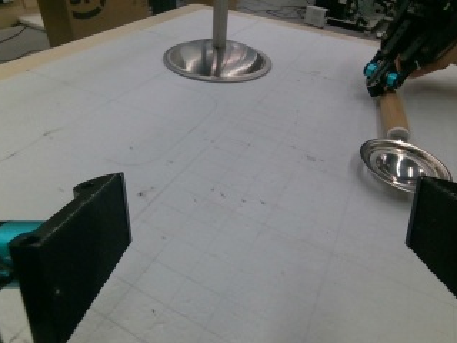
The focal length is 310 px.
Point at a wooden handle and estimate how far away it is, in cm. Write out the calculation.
Location: (396, 125)
Opposite edges: (381, 119), (404, 113)
Size in pixels = sqrt((404 - 381)**2 + (119 - 113)**2) = 24 px
Physical size ~ 2.3 cm
Distance = focal length * physical size / size in pixels = 310 * 2.3 / 24 = 29.7 cm
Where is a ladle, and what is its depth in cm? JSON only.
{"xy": [397, 162], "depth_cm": 26.9}
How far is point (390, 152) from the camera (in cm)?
27.5
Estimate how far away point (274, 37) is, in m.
0.532
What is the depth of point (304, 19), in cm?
312.7
